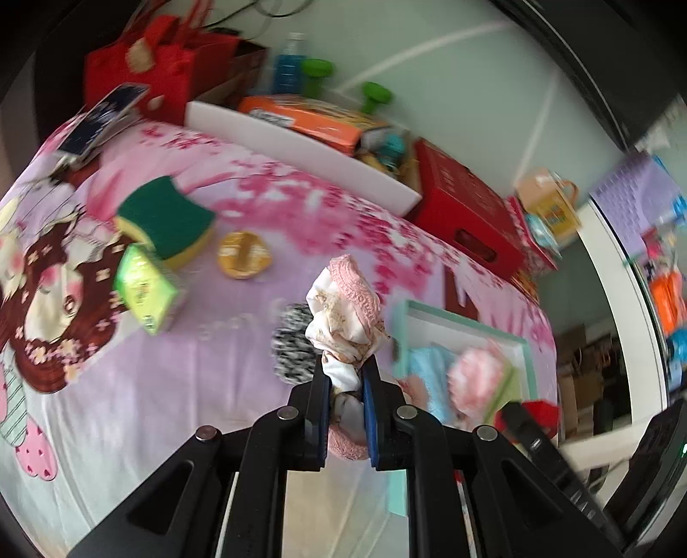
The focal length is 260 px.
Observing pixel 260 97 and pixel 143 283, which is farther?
pixel 260 97

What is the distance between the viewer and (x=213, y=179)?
273 mm

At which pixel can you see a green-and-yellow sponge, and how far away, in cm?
[168, 215], 19.9 cm

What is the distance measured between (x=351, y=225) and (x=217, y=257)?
0.588ft

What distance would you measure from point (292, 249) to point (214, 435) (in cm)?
23.8

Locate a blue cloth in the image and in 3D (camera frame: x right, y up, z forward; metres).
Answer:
(430, 365), at (0.087, -0.069, 0.245)

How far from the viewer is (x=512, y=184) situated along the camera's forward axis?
24.92 inches

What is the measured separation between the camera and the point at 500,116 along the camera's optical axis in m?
0.475

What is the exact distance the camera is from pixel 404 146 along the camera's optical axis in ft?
1.768

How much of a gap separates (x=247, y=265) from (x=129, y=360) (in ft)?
0.459

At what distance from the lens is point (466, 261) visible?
44.1 centimetres

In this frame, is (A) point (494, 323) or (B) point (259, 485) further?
(A) point (494, 323)

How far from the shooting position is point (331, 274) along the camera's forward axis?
120 mm

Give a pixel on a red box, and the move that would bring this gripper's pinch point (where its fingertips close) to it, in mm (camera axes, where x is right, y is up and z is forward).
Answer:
(464,206), offset (243, 211, 334)

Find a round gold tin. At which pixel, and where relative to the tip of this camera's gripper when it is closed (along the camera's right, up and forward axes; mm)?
(243, 256), offset (-93, 72, 104)

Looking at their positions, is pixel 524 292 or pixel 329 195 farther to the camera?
pixel 524 292

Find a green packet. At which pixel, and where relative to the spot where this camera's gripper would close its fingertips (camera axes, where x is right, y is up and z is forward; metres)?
(146,288), offset (-0.149, 0.040, 0.030)

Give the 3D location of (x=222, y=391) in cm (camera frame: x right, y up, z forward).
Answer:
(-9.7, -7.8, 18.8)

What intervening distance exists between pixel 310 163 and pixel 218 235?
197mm

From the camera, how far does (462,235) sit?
19.90 inches

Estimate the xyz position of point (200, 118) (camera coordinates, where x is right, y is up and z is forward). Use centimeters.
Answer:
(-22.1, 27.6, 29.9)

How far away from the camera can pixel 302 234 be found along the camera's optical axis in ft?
0.978

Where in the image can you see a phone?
[103,120]
